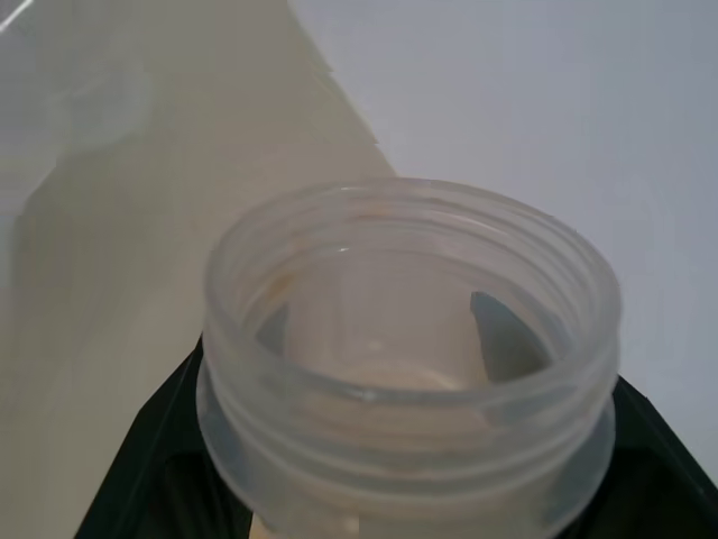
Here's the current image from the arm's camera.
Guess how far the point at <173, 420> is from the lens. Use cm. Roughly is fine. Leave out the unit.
6
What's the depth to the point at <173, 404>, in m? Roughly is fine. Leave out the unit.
0.06
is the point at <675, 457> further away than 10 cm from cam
Nope
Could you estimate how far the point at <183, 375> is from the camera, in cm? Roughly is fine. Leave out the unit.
7
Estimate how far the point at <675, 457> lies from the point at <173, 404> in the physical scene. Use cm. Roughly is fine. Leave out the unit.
7
